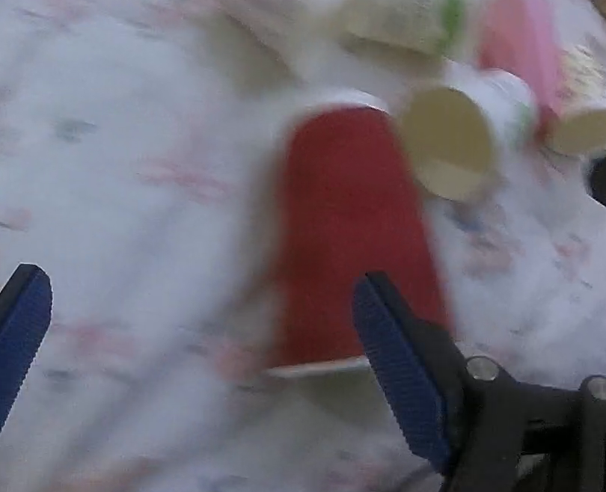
1. The spot at <63, 383> — depth?
Approx. 183 mm
2. The spot at <76, 465> — depth?
Approx. 177 mm
3. The spot at <376, 481> — depth?
Approx. 229 mm
4. The spot at <325, 252> — depth?
Approx. 195 mm
5. The spot at <325, 152> — depth?
Approx. 206 mm
